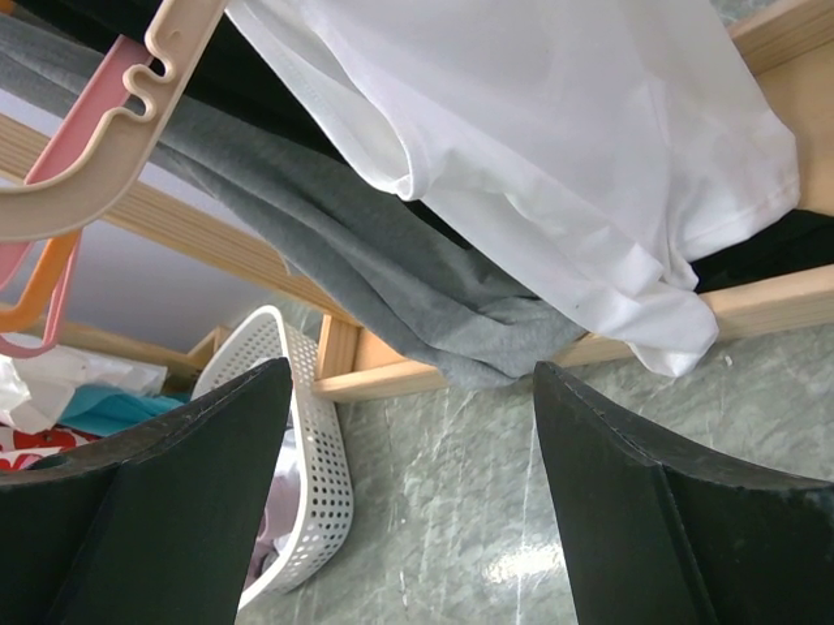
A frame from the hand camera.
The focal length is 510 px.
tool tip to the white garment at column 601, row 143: 0.200m
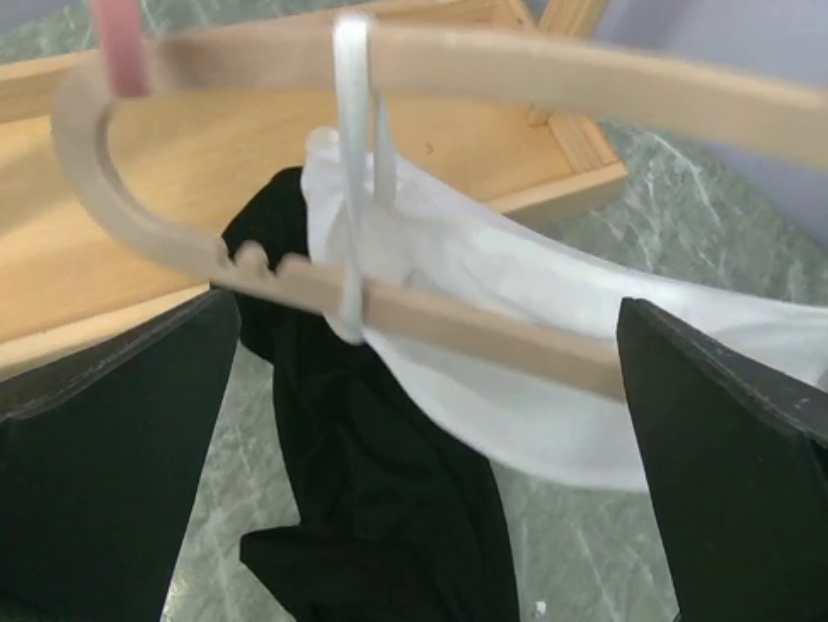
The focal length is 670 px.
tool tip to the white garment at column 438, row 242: 0.132m
